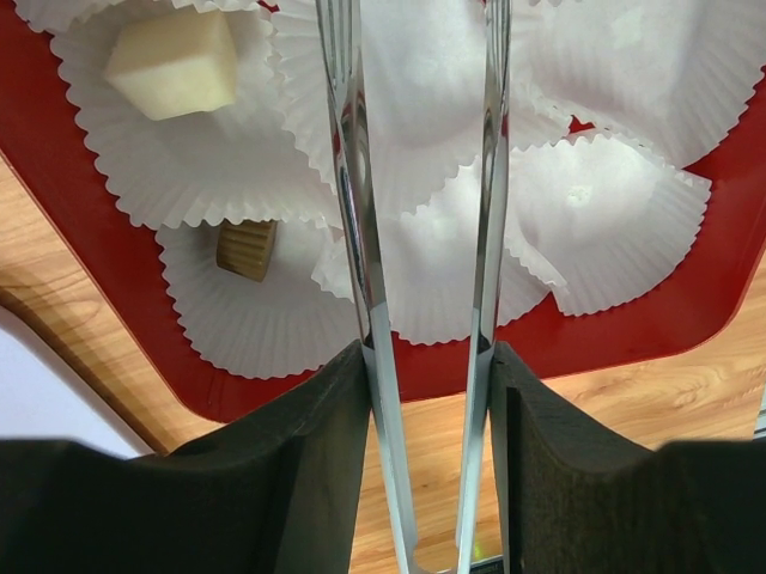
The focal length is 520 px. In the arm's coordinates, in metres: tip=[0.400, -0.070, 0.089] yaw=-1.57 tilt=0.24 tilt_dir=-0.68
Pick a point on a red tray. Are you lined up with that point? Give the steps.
Red tray: pixel (2, 62)
Where the gripper would land: (412, 237)
Error right in the image ≈ -0.084 m
Error up in the image ≈ 0.079 m
Image right, in the arm's axes = (cos(yaw), sin(yaw)) = (cos(-1.57), sin(-1.57)) = (0.001, -1.000)
Image up, in the arm's axes = (-sin(yaw), cos(yaw)) = (1.000, 0.001)
Move = error right × image right + error up × image up = -0.084 × (0.001, -1.000) + 0.079 × (1.000, 0.001) = (0.079, 0.084) m
Goal = tip + move = (0.400, -0.070) + (0.079, 0.084) = (0.479, 0.014) m
Distance to move = √(0.079² + 0.084²) = 0.115 m
Lined up (within 0.02 m)? 0.115 ≥ 0.02, so no
